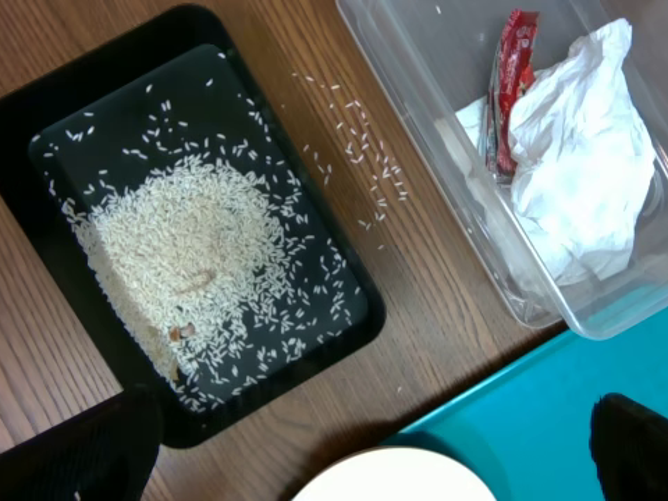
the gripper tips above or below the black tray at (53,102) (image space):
Below.
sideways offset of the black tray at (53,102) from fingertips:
Left: 0.239 m.
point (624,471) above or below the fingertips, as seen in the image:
Below.
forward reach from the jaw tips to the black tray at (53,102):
0.271 m.
